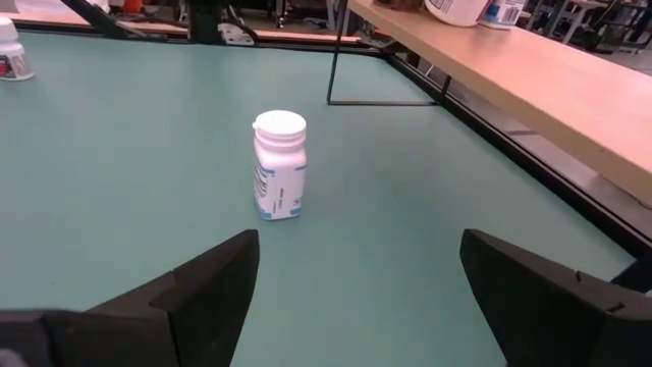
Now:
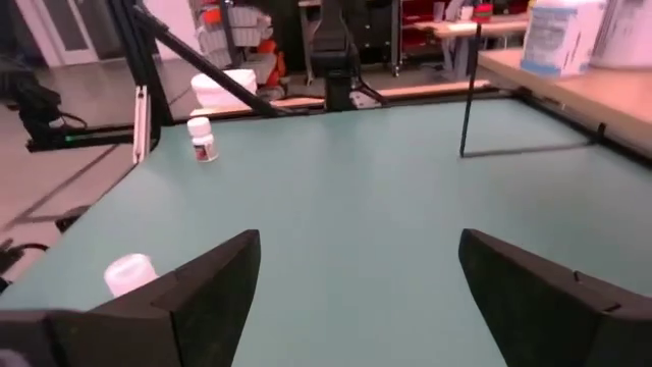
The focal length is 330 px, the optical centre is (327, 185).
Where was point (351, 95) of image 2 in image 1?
[220, 27]
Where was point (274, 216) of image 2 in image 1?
[109, 150]
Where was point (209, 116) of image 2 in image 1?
[23, 22]
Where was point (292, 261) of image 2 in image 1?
[128, 200]
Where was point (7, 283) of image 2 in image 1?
out of view
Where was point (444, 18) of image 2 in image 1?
out of view
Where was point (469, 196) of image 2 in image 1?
[329, 140]
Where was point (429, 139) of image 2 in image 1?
[298, 84]
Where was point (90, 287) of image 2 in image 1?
out of view
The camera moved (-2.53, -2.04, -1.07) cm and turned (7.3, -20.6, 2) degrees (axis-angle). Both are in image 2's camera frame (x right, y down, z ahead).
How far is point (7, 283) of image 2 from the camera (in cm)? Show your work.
In image 1: out of view, so can't triangulate
Depth ≈ 31.7 cm
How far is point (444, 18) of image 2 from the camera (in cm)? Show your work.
In image 1: out of view, so can't triangulate
Depth ≈ 278.7 cm
